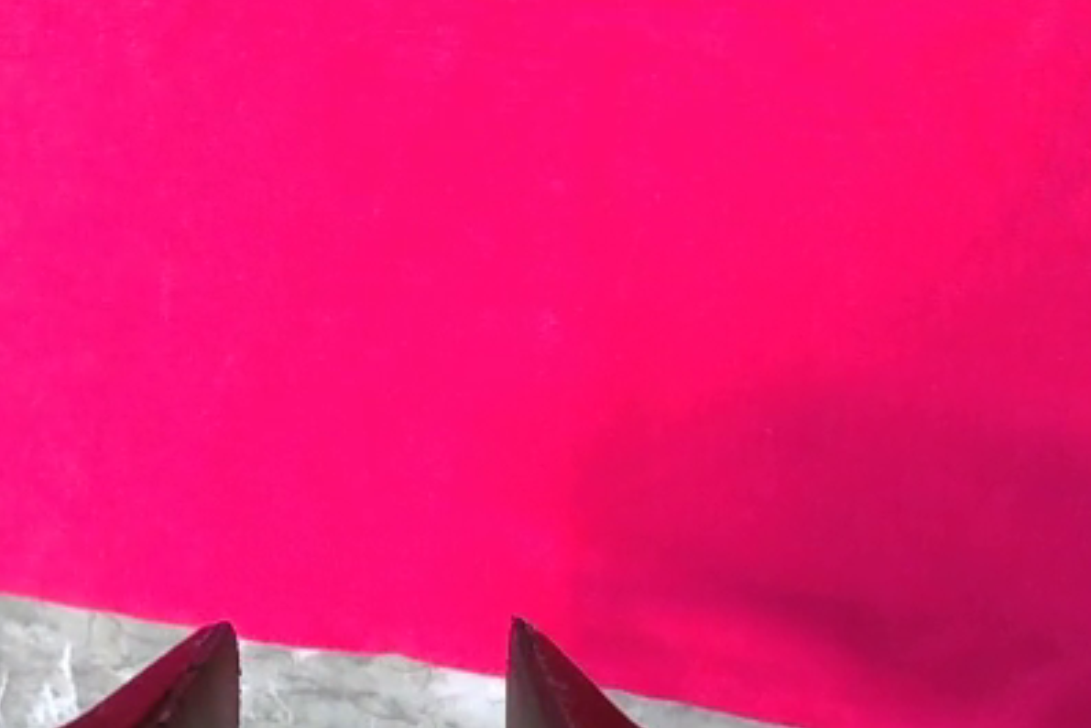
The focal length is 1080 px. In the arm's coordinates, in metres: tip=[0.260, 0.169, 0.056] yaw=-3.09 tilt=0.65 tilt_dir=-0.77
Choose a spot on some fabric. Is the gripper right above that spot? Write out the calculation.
Fabric: pixel (718, 270)
Where the gripper would land: (494, 535)
Gap right in the image ≈ 0.032 m
Gap up in the image ≈ 0.047 m
Image right, in the arm's axes = (cos(yaw), sin(yaw)) = (cos(-3.09), sin(-3.09)) = (-0.999, -0.052)
Image up, in the arm's axes = (-sin(yaw), cos(yaw)) = (0.052, -0.999)
Move = gap right × image right + gap up × image up = 0.032 × (-0.999, -0.052) + 0.047 × (0.052, -0.999) = (-0.030, -0.049) m
Goal = tip + move = (0.260, 0.169) + (-0.030, -0.049) = (0.230, 0.120) m
Distance to move = √((-0.030)² + (-0.049)²) = 0.057 m
Lined up (within 0.02 m)? 0.057 ≥ 0.02, so no
